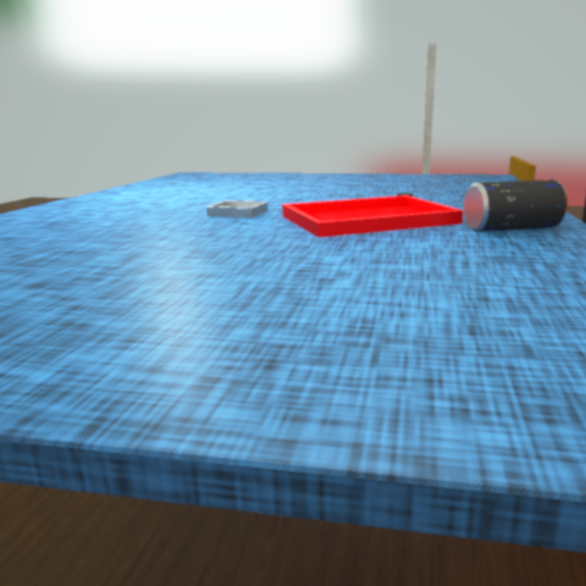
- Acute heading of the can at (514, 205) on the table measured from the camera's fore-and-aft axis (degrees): 83
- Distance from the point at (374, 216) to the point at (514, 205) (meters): 0.22
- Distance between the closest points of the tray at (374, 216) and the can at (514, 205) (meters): 0.02
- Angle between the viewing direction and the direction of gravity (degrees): 71
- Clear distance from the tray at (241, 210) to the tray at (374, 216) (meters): 0.04
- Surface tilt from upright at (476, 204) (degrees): 0
